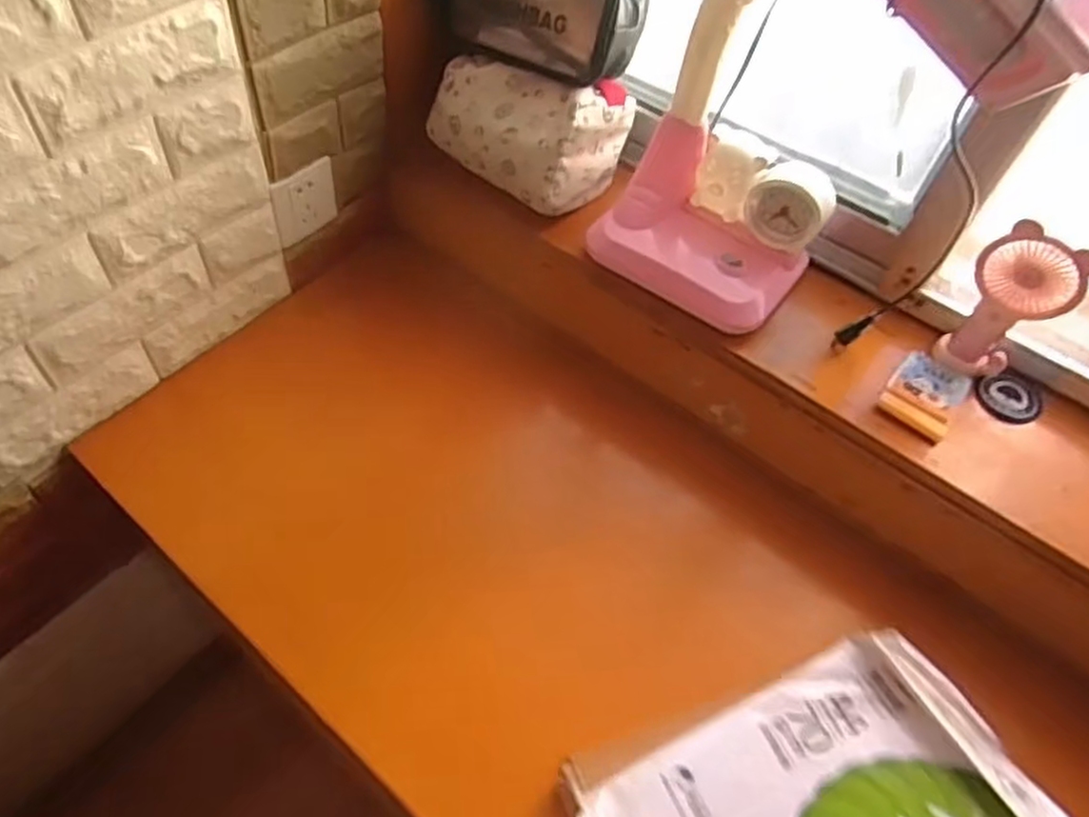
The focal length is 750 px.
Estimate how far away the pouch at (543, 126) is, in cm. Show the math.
Opposite edges: (434, 99), (617, 163)
Actual size ~ 22.5 cm
Size in the image = sqrt((617 - 434)**2 + (163 - 99)**2) = 194 px
Depth = focal length * actual size / size in the image = 750 * 22.5 / 194 = 87.0 cm
